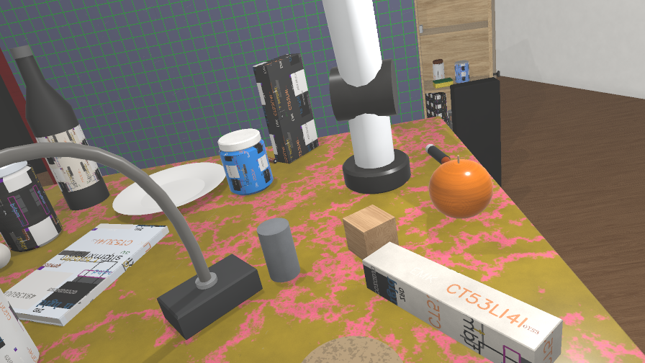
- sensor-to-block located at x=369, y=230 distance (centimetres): 50.9
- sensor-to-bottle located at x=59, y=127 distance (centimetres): 78.6
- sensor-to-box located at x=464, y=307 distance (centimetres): 38.1
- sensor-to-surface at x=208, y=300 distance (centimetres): 47.1
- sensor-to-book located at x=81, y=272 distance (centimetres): 60.9
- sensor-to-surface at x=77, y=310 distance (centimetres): 54.4
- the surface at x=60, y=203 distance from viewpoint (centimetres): 89.7
